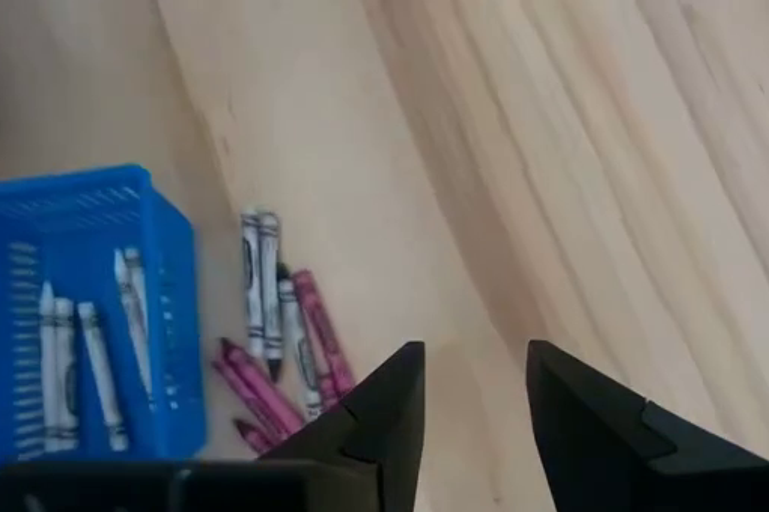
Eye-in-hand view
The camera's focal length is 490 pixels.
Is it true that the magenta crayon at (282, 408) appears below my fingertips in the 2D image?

yes

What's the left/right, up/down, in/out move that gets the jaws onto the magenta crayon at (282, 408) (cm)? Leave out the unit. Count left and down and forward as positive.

+9.1, +10.2, +12.1

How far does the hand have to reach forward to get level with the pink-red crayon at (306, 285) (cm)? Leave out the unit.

15.3

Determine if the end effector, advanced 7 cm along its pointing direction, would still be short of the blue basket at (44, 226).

yes

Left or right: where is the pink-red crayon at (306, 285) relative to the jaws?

left

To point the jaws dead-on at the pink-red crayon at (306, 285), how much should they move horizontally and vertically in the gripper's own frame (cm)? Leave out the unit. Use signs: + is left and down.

+8.0, +4.4

